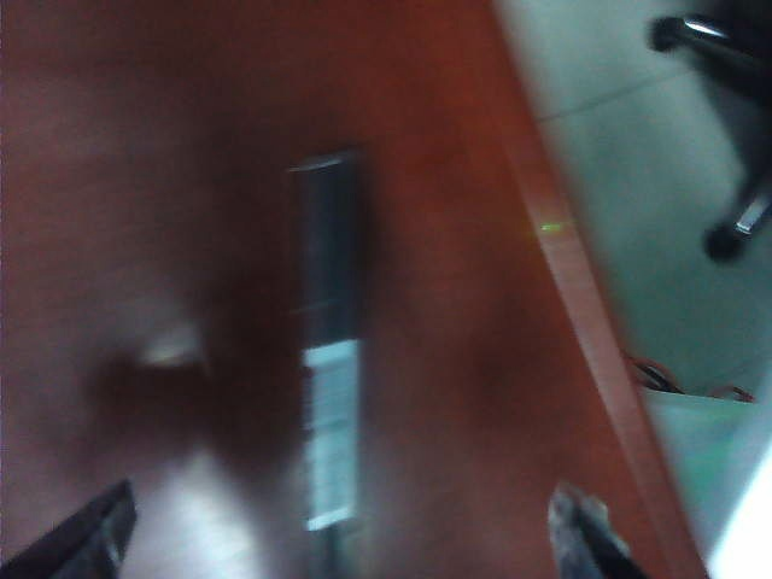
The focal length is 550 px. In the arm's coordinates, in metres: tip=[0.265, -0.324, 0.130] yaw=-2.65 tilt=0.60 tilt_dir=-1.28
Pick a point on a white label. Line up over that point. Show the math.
White label: at (328, 399)
Going straight down, the gripper lands at: (332, 427)
Offset right in the picture: about -0.002 m
Offset up in the picture: about 0.009 m
Picture right, in the arm's axes = (cos(yaw), sin(yaw)) = (cos(-2.65), sin(-2.65)) = (-0.882, -0.472)
Picture up, in the arm's axes = (-sin(yaw), cos(yaw)) = (0.472, -0.882)
Move = offset right * picture right + offset up * picture up = -0.002 * (-0.882, -0.472) + 0.009 * (0.472, -0.882) = (0.006, -0.007) m
New position = tip + move = (0.265, -0.324) + (0.006, -0.007) = (0.271, -0.331) m
Length of the move = sqrt(0.006^2 + (-0.007)^2) = 0.009 m
Lined up already (within 0.02 m)? 0.009 < 0.02, so yes
